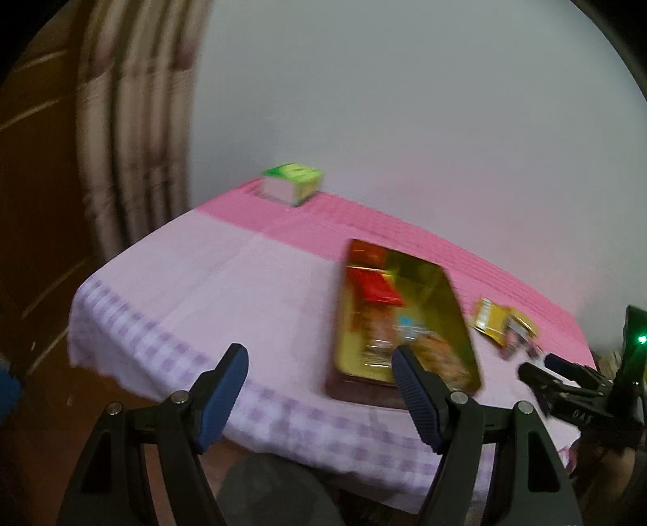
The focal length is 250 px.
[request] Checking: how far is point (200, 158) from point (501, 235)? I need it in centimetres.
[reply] 98.5 centimetres
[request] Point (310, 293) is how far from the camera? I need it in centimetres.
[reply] 34.1 centimetres
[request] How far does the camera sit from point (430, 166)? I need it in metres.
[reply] 0.525 metres
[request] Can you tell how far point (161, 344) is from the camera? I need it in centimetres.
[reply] 22.4 centimetres
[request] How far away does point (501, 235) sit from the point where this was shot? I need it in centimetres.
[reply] 54.1 centimetres
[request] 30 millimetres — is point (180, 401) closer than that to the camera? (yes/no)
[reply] no
